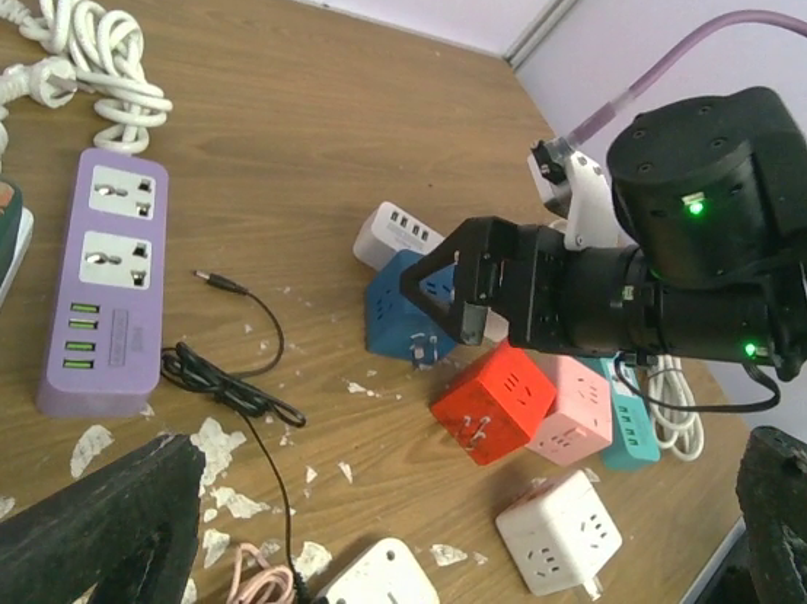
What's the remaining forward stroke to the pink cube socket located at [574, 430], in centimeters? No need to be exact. The pink cube socket located at [574, 430] is 27 cm ahead.
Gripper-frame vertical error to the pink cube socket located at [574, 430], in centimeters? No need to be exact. The up/down move of the end effector in its own frame that lines it up with the pink cube socket located at [574, 430] is 24 cm down.
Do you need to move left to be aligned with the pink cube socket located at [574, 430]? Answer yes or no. No.
